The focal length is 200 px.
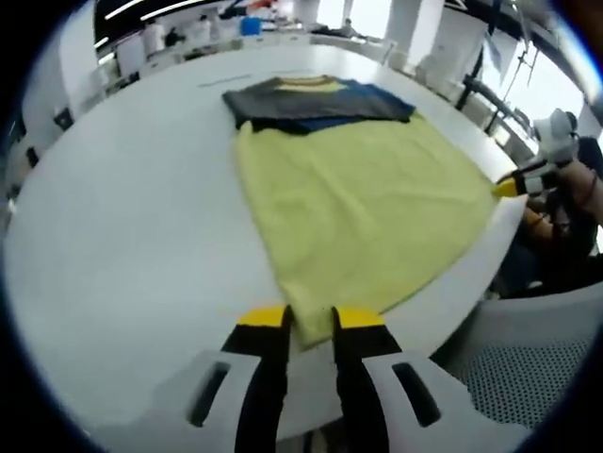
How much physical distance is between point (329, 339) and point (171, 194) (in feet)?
0.597

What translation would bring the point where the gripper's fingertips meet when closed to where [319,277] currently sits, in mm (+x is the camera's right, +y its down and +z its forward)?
(10, -13, 7)

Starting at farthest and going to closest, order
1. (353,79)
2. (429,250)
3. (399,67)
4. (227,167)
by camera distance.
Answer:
(399,67) > (353,79) > (227,167) > (429,250)

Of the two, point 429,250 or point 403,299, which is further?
point 429,250

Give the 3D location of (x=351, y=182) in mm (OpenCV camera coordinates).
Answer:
(40, -37, 183)

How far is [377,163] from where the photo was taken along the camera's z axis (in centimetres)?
20.5

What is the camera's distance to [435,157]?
236mm

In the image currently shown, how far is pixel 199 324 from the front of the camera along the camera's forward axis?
104mm

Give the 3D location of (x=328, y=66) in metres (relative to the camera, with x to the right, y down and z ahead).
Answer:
(0.056, -0.463, 0.464)

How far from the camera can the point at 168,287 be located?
11.4cm

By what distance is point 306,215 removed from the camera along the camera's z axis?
15.8cm

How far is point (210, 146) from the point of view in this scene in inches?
7.87

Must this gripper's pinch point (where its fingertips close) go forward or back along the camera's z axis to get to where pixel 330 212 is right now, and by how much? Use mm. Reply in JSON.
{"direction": "forward", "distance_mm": 37}

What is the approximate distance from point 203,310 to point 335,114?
276 mm

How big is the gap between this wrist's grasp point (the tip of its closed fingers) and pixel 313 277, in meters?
0.016

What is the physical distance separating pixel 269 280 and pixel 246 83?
39.7cm

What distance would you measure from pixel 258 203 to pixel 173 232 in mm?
77

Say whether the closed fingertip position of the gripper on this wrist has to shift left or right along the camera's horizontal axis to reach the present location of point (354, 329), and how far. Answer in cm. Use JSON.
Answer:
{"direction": "right", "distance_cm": 2.4}

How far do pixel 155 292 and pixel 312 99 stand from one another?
324 mm

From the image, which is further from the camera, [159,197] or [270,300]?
[159,197]

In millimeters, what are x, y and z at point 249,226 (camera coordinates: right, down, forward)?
(-46, 4, 148)

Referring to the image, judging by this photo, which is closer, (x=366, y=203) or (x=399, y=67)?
(x=366, y=203)

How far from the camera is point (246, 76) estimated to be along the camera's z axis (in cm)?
35.7

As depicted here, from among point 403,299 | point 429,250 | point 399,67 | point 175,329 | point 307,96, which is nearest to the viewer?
point 175,329

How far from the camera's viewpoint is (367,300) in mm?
125

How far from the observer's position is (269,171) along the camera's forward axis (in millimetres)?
181
